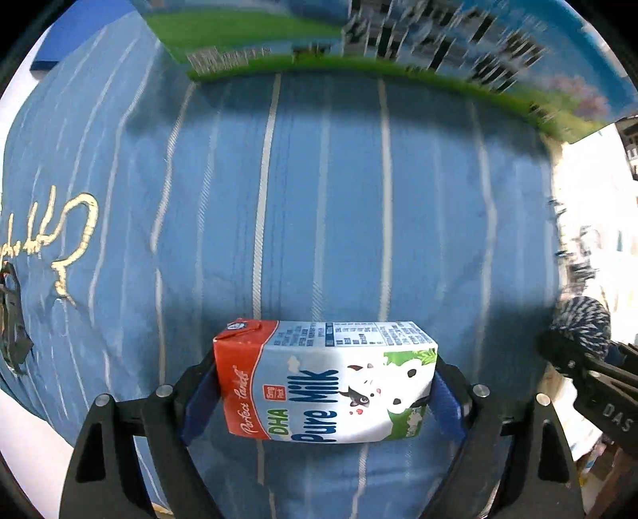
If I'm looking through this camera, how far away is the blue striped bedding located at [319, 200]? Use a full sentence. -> Seen from the camera, the blue striped bedding located at [319, 200] lies at a depth of 11.3 centimeters.
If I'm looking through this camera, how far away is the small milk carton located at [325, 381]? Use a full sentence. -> Seen from the camera, the small milk carton located at [325, 381] lies at a depth of 7.9 centimeters.
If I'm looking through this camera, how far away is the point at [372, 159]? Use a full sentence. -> Seen from the camera, the point at [372, 159] lies at a depth of 11.3 centimeters.
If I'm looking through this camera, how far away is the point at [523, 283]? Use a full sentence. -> Seen from the camera, the point at [523, 283] lies at a depth of 11.4 centimeters.
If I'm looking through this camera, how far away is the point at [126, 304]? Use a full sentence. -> Seen from the camera, the point at [126, 304] lies at a depth of 11.4 centimeters.
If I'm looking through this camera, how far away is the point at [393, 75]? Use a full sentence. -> Seen from the camera, the point at [393, 75] lies at a depth of 11.0 centimeters.
